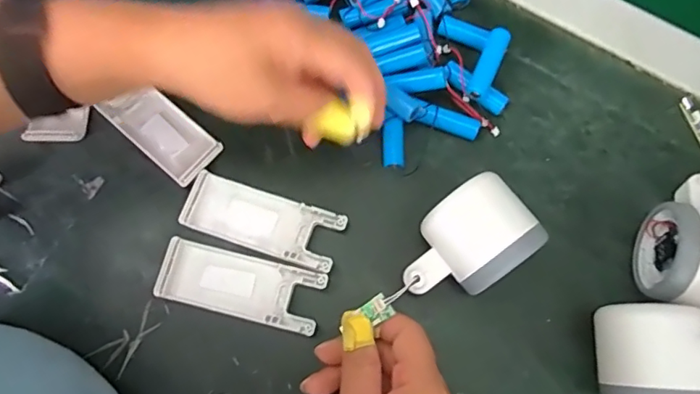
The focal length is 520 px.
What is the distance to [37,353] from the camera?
0.285 meters

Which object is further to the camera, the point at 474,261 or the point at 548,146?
the point at 548,146

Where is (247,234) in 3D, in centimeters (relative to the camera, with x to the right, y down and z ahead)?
(-7.0, 2.5, 35.5)

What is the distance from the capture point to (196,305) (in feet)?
1.128

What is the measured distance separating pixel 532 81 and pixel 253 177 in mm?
211

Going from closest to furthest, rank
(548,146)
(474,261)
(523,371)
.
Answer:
(474,261) < (523,371) < (548,146)

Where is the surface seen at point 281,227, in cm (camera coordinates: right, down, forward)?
(-4.6, 2.1, 35.4)

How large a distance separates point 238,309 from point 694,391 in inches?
10.25

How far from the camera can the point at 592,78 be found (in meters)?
0.375

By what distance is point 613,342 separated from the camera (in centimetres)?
29.2

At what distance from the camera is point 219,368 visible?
0.334 m

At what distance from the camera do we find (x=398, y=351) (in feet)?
0.942

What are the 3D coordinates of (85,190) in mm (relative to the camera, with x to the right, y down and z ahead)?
(-185, -5, 366)

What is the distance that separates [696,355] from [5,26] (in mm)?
387

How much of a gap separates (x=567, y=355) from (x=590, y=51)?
0.215m

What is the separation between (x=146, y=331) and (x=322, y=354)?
0.393 ft

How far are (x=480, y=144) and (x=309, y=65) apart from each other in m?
0.148

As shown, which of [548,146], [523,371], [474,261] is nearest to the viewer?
[474,261]

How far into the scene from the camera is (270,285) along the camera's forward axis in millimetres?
343

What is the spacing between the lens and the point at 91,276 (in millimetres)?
357

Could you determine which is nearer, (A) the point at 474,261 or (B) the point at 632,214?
(A) the point at 474,261

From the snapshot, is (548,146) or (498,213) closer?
(498,213)

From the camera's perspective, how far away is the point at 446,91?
0.363 m
